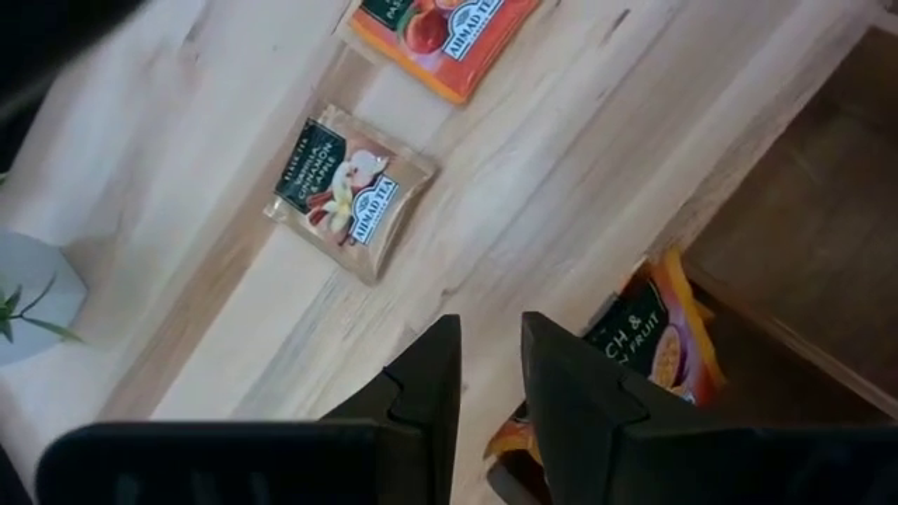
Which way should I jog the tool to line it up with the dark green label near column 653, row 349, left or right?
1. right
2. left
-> 1. right
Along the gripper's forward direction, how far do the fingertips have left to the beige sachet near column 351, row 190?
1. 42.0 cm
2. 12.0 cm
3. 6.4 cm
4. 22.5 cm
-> 2. 12.0 cm
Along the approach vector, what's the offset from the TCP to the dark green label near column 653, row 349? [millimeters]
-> 7 mm
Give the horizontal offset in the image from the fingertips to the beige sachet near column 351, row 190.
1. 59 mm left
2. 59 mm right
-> 1. 59 mm left
